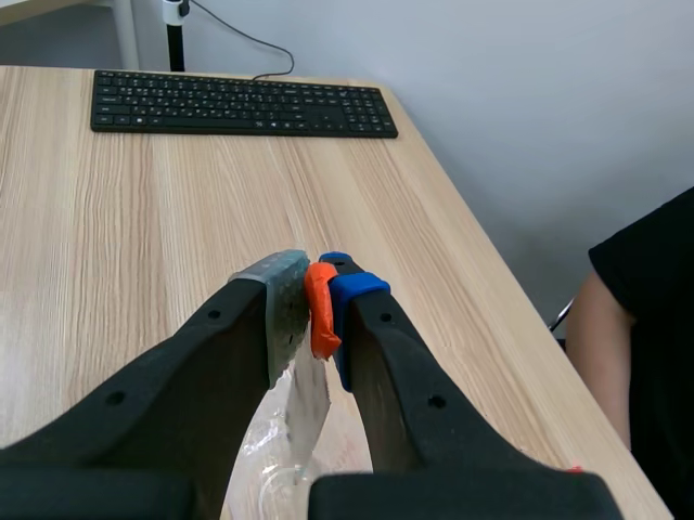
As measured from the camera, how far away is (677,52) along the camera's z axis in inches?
22.26

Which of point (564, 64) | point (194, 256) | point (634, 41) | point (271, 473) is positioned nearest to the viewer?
point (271, 473)

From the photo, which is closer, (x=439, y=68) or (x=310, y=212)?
(x=310, y=212)

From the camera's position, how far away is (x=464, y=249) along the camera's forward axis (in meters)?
0.537

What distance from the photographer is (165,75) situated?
1.927 ft

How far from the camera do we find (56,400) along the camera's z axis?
0.325m

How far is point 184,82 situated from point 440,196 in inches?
15.36

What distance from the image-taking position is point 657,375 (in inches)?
21.75

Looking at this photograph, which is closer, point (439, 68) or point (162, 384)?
point (162, 384)

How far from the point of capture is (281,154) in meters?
0.568

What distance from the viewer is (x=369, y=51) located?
2.350 feet

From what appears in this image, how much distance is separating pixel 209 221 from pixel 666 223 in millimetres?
577

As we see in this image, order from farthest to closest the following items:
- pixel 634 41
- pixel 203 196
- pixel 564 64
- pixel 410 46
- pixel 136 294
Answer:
pixel 410 46 → pixel 564 64 → pixel 634 41 → pixel 203 196 → pixel 136 294

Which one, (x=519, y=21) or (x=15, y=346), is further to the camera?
(x=519, y=21)

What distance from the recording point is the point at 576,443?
0.403 metres

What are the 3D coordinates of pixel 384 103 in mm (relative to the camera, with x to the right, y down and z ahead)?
(49, -247, 678)

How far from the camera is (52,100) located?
21.02 inches

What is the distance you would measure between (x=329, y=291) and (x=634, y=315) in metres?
0.613

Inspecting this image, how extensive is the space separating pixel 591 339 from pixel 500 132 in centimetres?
36.4

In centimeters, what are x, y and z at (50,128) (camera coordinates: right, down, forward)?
(-36.5, -15.6, 50.3)

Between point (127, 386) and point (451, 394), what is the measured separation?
0.167ft

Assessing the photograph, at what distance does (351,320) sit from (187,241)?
0.389 metres

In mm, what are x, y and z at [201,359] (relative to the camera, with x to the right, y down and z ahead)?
(-27, 18, 76)
